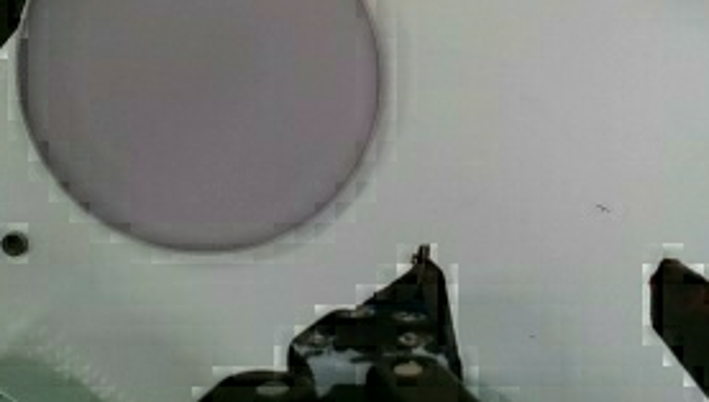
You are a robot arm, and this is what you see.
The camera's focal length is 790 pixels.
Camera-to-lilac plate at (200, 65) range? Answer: roughly 0.475m
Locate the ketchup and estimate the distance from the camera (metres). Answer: not visible
